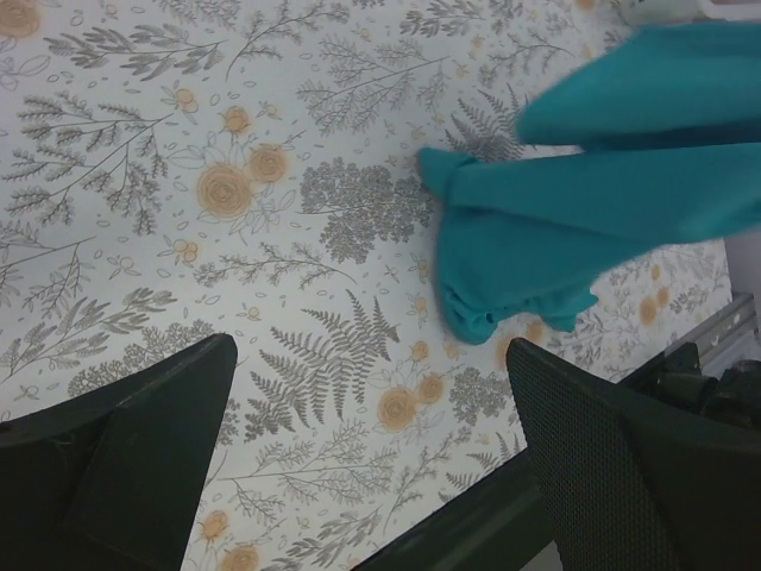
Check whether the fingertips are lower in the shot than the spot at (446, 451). no
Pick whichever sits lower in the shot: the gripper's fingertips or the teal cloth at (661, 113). the gripper's fingertips
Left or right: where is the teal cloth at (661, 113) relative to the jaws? right
